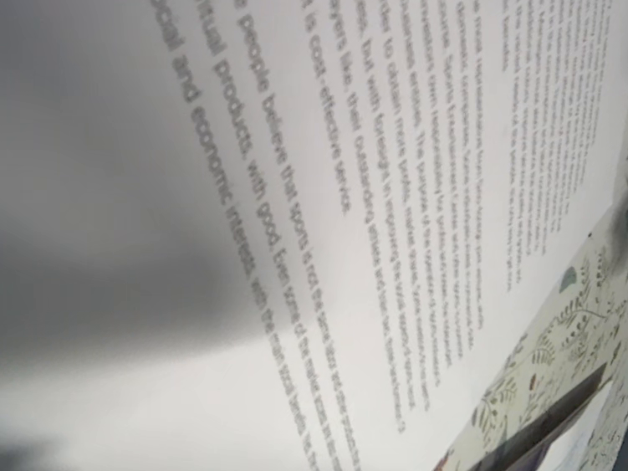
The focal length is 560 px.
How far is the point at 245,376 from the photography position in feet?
0.35

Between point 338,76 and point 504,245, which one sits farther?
point 504,245

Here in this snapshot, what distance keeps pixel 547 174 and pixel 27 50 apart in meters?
0.18

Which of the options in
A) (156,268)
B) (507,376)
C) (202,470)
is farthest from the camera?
(507,376)

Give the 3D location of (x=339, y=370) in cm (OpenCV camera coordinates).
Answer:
(0.5, 2.9, 13.4)

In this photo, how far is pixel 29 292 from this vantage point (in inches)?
2.65

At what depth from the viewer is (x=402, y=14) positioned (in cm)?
10.9

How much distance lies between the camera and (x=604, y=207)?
0.893 feet

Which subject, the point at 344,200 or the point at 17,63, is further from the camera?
the point at 344,200

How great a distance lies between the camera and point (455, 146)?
142 mm

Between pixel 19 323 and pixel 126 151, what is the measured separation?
0.081ft

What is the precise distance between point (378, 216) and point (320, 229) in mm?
20

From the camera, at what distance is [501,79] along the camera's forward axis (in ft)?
0.49

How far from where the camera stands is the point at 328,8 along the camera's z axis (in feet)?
0.30

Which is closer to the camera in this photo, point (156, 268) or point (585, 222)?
point (156, 268)

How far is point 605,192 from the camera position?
264 mm

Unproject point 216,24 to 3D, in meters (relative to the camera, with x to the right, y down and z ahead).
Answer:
(-0.014, -0.028, 0.077)

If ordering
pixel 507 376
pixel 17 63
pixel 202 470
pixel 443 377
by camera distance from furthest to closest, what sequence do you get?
pixel 507 376
pixel 443 377
pixel 202 470
pixel 17 63

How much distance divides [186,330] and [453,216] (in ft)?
0.29

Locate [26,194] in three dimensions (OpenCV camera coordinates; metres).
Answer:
(-0.034, -0.005, 0.063)

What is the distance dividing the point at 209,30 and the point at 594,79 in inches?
6.67

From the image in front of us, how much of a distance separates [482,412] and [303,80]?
0.17 m

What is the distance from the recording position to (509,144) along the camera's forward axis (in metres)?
0.17
